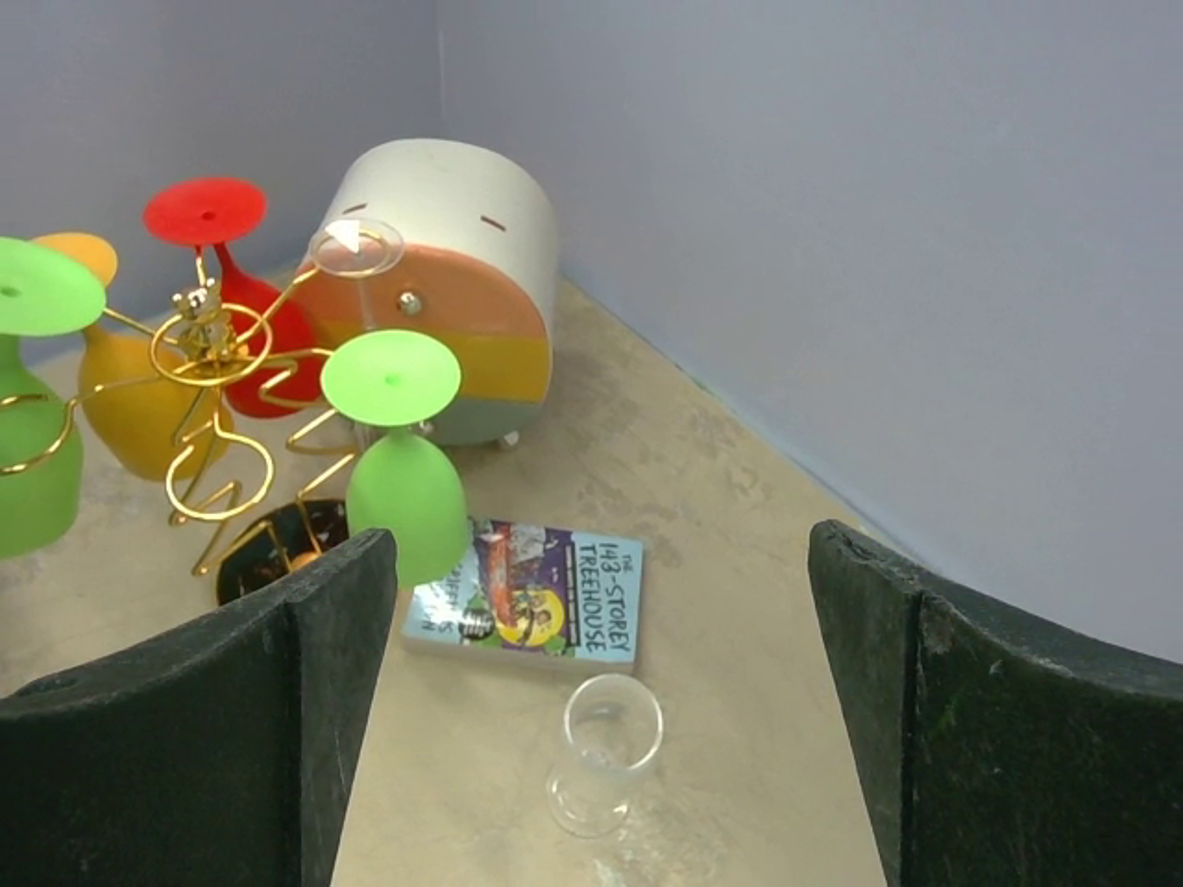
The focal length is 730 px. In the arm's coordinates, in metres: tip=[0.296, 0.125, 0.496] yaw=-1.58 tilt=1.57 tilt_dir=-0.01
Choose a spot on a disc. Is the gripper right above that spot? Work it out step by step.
Disc: pixel (392, 377)
Spot straight below the gripper: (529, 885)
Gap right in the image ≈ -0.100 m
Gap up in the image ≈ 0.208 m
Image right, in the arm's axes = (cos(yaw), sin(yaw)) = (cos(-1.58), sin(-1.58)) = (-0.009, -1.000)
Image up, in the arm's axes = (-sin(yaw), cos(yaw)) = (1.000, -0.009)
Move = gap right × image right + gap up × image up = -0.100 × (-0.009, -1.000) + 0.208 × (1.000, -0.009) = (0.209, 0.098) m
New position = tip + move = (0.296, 0.125) + (0.209, 0.098) = (0.505, 0.223) m
Length of the move = √(0.209² + 0.098²) = 0.231 m
Lined up (within 0.02 m)? 0.231 ≥ 0.02, so no
